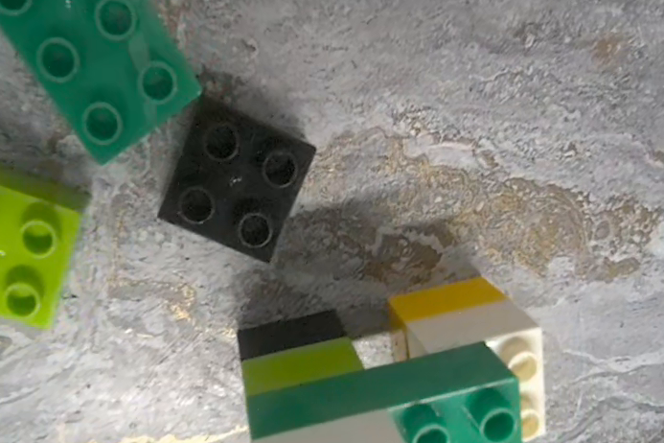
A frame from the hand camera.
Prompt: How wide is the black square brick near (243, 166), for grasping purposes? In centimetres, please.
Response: Roughly 3.1 centimetres

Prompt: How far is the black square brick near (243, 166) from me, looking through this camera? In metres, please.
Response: Roughly 0.166 metres

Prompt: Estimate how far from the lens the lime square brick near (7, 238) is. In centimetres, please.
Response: Roughly 16.3 centimetres

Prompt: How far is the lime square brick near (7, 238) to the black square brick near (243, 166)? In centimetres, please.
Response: Roughly 6.2 centimetres

